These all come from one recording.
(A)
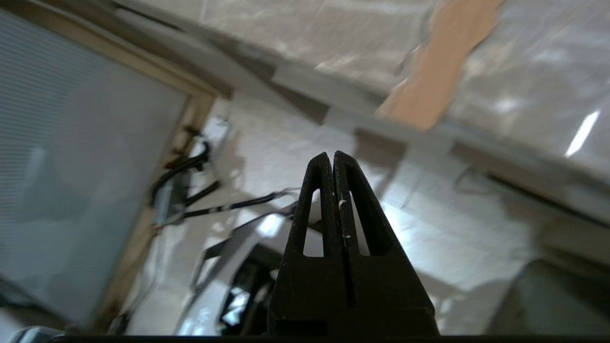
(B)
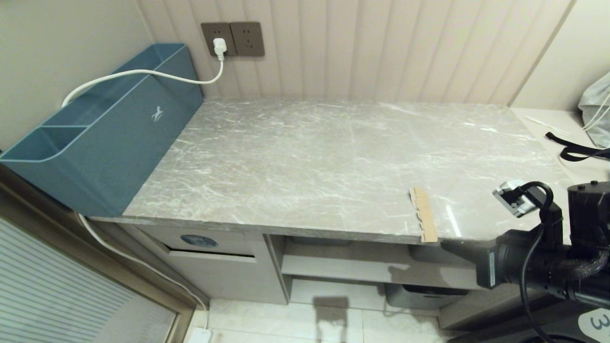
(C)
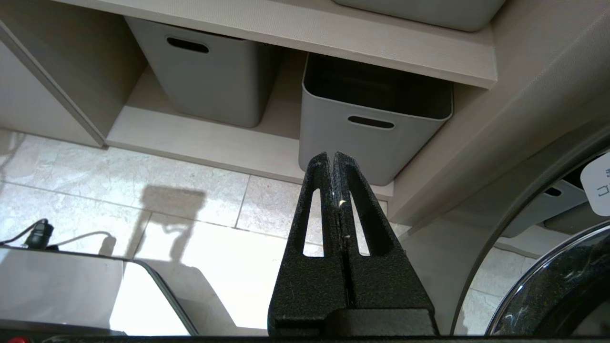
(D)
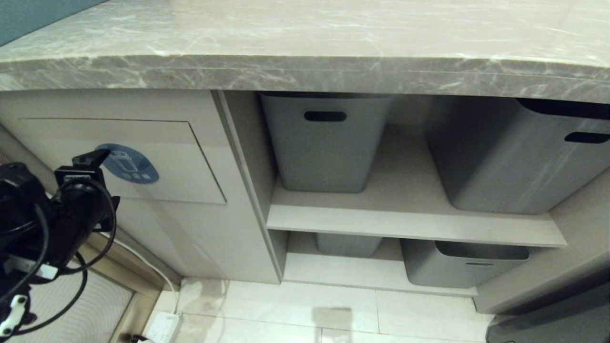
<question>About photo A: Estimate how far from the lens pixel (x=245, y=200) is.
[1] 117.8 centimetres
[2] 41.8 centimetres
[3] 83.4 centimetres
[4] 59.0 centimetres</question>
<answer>[1] 117.8 centimetres</answer>
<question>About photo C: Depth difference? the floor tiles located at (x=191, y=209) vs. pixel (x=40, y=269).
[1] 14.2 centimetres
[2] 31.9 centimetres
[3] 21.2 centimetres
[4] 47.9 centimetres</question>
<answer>[2] 31.9 centimetres</answer>
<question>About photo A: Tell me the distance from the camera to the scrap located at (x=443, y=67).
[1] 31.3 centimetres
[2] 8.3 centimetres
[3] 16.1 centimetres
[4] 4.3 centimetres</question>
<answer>[3] 16.1 centimetres</answer>
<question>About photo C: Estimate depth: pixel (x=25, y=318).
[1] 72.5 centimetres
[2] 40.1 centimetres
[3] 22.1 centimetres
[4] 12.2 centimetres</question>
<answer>[2] 40.1 centimetres</answer>
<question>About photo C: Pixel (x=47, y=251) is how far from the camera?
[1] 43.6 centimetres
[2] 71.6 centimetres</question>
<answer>[1] 43.6 centimetres</answer>
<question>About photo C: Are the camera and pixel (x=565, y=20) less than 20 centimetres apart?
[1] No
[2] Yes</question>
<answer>[1] No</answer>
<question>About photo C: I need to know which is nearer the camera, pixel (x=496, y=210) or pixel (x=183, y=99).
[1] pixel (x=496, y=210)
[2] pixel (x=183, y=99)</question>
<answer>[1] pixel (x=496, y=210)</answer>
